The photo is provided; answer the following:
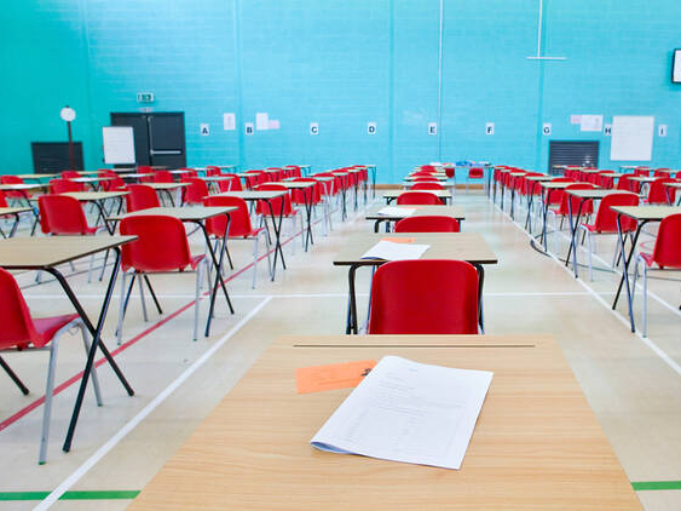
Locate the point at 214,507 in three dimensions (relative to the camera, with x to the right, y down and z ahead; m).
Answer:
(-0.16, 0.32, 0.66)

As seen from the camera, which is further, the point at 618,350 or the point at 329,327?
the point at 329,327

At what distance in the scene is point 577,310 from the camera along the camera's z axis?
13.0 feet

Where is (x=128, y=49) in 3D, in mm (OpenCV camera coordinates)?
(-5740, -5622, 14616)

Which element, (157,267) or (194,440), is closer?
(194,440)

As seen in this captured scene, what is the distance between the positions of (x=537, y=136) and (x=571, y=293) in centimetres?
1062

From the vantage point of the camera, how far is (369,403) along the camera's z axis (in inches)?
35.5

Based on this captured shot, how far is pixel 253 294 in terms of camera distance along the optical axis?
474 cm

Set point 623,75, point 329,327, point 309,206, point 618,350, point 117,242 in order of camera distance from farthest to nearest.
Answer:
point 623,75 > point 309,206 > point 329,327 > point 618,350 > point 117,242

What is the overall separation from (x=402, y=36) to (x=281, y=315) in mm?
11696

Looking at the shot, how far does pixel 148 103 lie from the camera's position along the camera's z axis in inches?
585

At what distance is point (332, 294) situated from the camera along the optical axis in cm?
465

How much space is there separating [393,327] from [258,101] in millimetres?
13486

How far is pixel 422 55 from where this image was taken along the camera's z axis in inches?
541

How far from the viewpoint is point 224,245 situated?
419 cm

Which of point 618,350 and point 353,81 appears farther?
point 353,81

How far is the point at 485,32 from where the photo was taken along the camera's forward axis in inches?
534

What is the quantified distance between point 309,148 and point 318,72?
205 cm

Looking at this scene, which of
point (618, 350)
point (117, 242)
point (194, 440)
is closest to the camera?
point (194, 440)

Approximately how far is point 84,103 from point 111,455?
15004mm

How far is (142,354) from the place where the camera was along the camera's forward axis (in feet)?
11.2

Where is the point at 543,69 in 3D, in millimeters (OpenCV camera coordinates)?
(5427, -4956, 13512)

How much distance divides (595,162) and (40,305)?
1362cm
